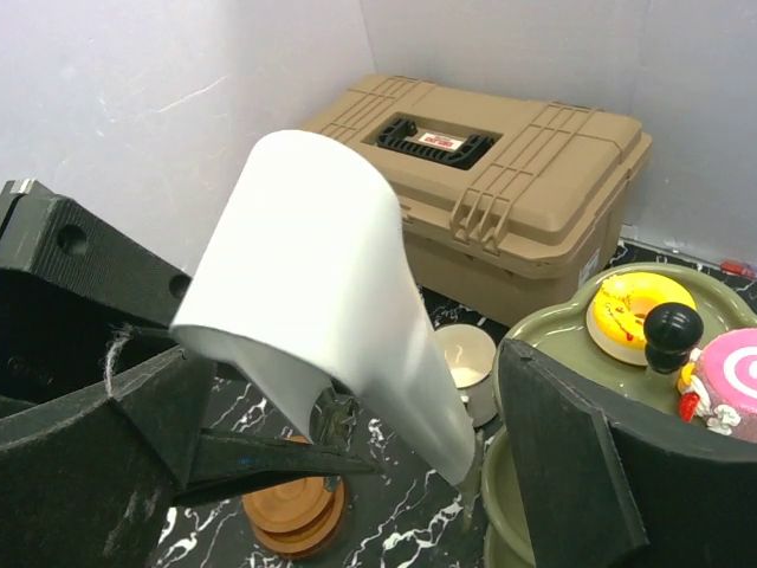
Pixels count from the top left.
- Suppose the picture is rotated 180 degrees. Which side of the gripper would the black knob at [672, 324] then be on, right or left? Answer in JSON.
- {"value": "left"}
- Does moving the black knob to the image centre require decreasing its x-coordinate? Answer in JSON.
- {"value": "yes"}
- Which way should the camera pan to push the yellow donut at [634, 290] out of the frame as quickly as possible: right or left? Answer in JSON.
- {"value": "left"}
- If the gripper shifted slightly left, as seen from its camera, would its distance to the yellow donut become larger or smaller? Answer in JSON.
- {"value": "larger"}
